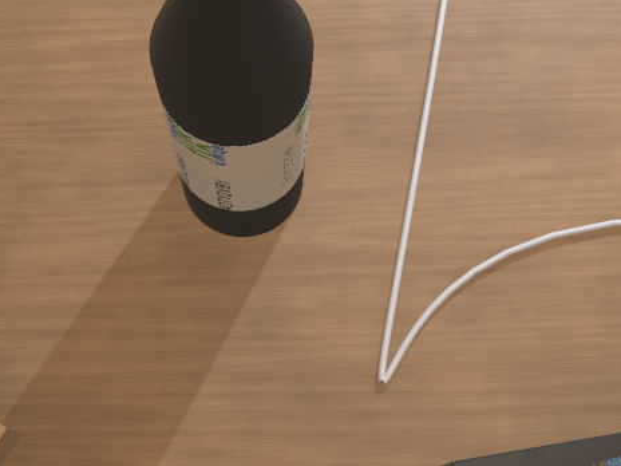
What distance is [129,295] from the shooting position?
0.48 meters

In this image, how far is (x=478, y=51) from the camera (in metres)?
0.52

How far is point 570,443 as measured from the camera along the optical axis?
0.39 metres

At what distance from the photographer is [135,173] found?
49.6 cm

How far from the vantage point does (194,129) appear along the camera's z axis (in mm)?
370
